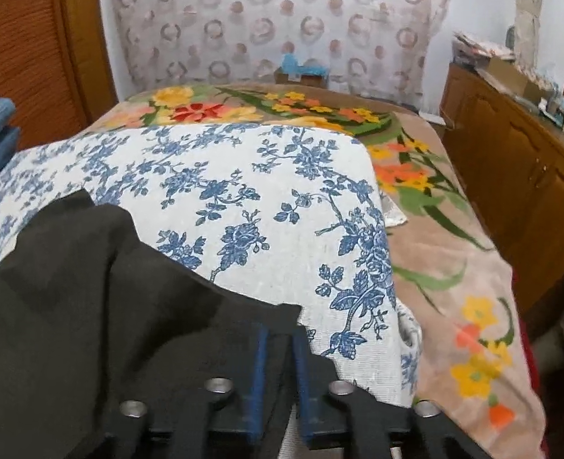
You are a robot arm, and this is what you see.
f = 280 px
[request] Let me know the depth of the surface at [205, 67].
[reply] Roughly 66.8 inches.
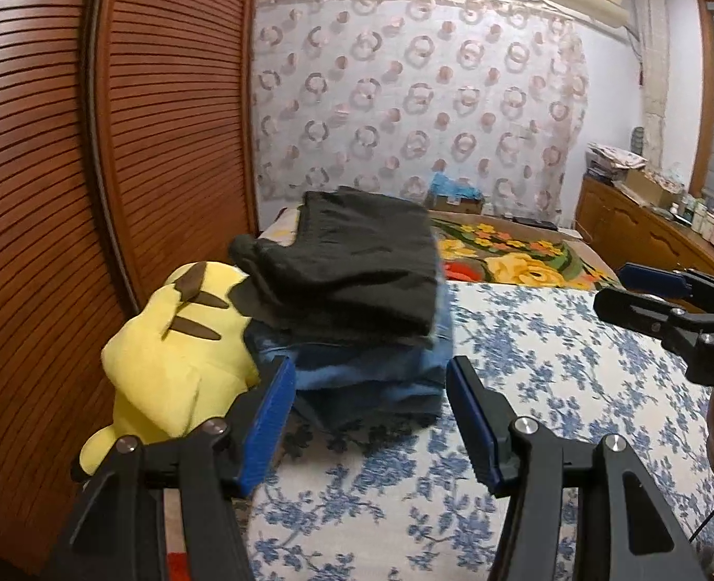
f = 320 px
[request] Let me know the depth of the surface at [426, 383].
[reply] Roughly 9.1 inches.
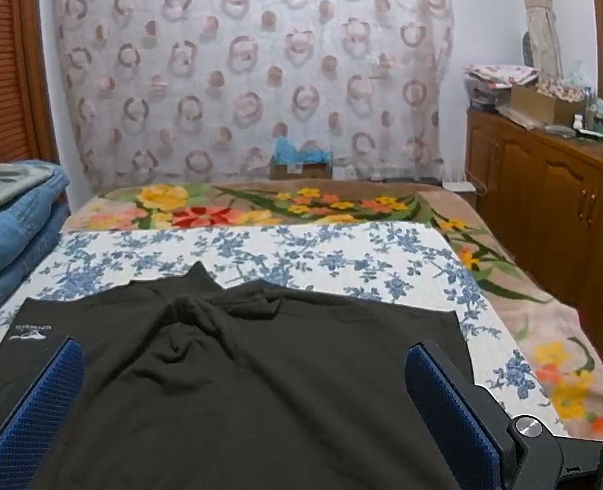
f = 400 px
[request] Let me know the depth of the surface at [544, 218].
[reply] Roughly 57.4 inches.
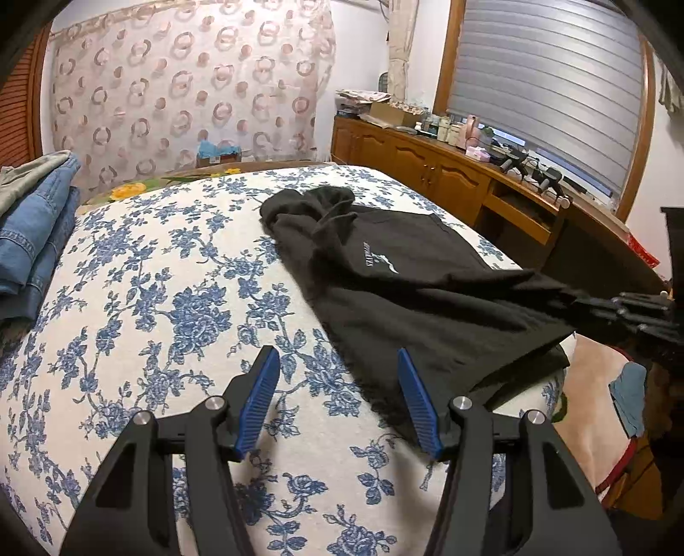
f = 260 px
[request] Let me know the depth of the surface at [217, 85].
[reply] Roughly 52.0 inches.
